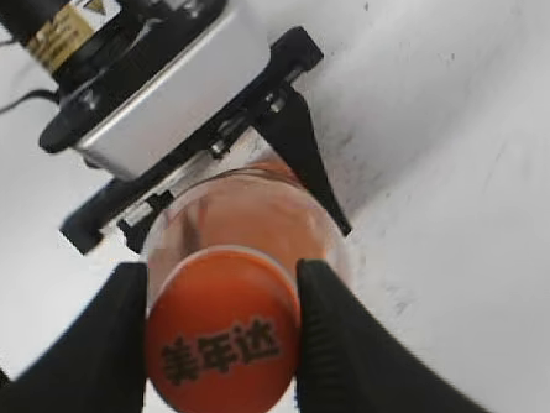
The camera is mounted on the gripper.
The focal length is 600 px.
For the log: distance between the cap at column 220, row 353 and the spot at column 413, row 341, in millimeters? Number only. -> 261
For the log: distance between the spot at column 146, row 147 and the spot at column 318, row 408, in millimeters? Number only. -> 106
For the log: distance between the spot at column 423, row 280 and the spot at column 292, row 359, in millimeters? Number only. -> 249
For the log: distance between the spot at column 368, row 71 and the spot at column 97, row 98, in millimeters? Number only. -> 189
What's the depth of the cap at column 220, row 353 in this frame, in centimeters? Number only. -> 10.0
